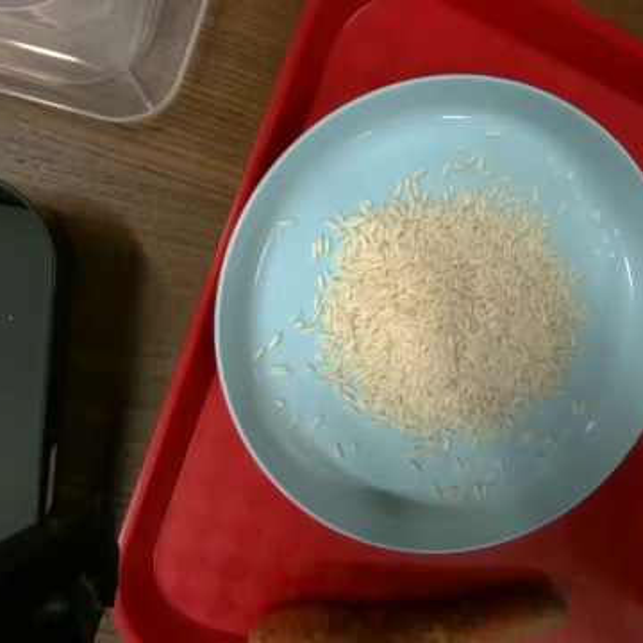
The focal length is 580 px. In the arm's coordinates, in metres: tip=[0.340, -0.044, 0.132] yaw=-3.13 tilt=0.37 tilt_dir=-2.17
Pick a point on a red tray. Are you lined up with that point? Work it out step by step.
Red tray: at (227, 552)
Spot straight below the gripper: (321, 357)
Gap right in the picture ≈ -0.039 m
Gap up in the picture ≈ -0.082 m
Picture right, in the arm's axes = (cos(yaw), sin(yaw)) = (cos(-3.13), sin(-3.13)) = (-1.000, -0.012)
Picture up, in the arm's axes = (-sin(yaw), cos(yaw)) = (0.012, -1.000)
Move = gap right × picture right + gap up × picture up = -0.039 × (-1.000, -0.012) + (-0.082) × (0.012, -1.000) = (0.038, 0.082) m
Goal = tip + move = (0.340, -0.044) + (0.038, 0.082) = (0.378, 0.038) m
Length of the move = √(0.038² + 0.082²) = 0.090 m
Lined up (within 0.02 m)? 0.090 ≥ 0.02, so no
